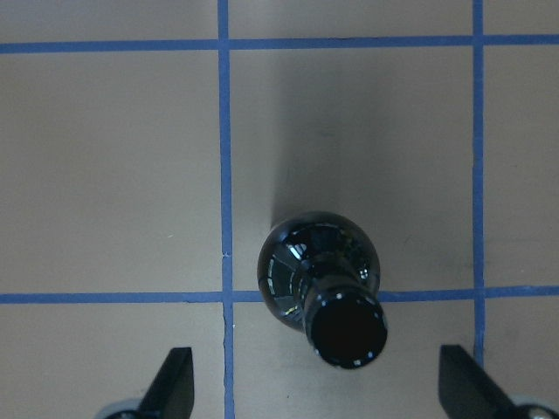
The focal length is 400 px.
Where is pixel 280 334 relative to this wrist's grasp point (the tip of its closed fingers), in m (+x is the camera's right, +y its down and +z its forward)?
(-0.014, 0.063, 0.228)

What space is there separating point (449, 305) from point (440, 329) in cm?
2.5

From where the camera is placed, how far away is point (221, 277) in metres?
0.387

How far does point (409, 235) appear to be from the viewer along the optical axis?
15.19 inches

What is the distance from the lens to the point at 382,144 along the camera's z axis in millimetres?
383

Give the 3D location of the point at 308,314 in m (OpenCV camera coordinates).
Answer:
(0.009, 0.037, 0.140)

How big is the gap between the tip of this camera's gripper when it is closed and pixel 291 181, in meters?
0.239

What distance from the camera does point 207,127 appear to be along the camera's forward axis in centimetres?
38.1

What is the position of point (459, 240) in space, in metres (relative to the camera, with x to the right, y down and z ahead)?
(0.169, 0.030, 0.386)

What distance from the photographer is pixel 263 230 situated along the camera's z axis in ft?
1.264

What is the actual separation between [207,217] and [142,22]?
19.2 cm

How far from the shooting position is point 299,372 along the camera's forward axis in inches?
15.36

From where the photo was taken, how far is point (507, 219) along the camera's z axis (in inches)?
15.19

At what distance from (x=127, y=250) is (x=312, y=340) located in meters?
0.295

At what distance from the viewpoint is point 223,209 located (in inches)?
15.13

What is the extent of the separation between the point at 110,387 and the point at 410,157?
36.3cm

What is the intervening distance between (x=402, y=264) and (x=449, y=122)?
0.467ft

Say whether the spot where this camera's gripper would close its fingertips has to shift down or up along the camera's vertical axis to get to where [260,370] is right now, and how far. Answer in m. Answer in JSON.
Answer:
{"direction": "down", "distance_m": 0.098}

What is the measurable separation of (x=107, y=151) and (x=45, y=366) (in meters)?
0.216

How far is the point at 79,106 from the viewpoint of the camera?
379mm

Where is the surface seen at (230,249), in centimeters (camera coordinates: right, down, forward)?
(-5.1, 3.9, 38.6)

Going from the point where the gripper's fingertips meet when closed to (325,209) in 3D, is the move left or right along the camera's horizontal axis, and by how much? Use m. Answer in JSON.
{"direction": "right", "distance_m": 0.028}
